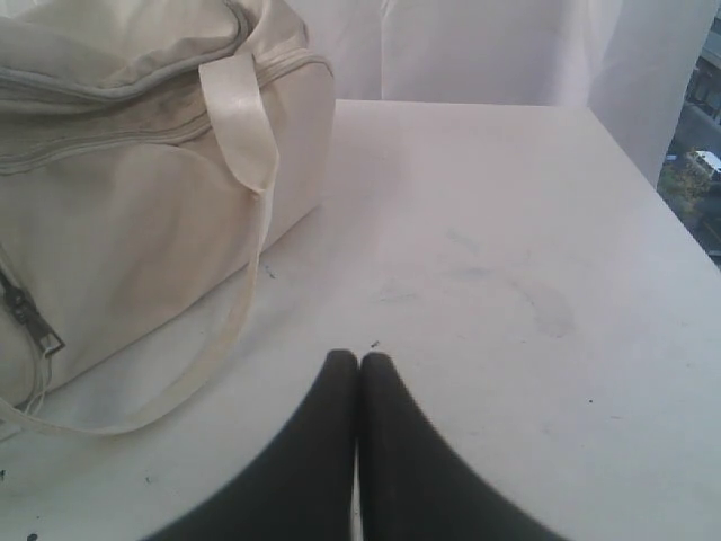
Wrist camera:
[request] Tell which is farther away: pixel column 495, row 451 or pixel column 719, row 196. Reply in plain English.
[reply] In this photo, of pixel column 495, row 451 and pixel column 719, row 196, the more distant one is pixel column 719, row 196.
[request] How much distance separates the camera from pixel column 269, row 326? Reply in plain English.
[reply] The scene depth at pixel column 269, row 326 is 37.2 cm.
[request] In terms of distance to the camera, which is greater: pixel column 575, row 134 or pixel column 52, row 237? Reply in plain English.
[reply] Measured from the camera, the farther of pixel column 575, row 134 and pixel column 52, row 237 is pixel column 575, row 134.
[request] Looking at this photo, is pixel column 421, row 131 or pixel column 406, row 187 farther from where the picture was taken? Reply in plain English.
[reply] For pixel column 421, row 131 versus pixel column 406, row 187, the deeper object is pixel column 421, row 131.
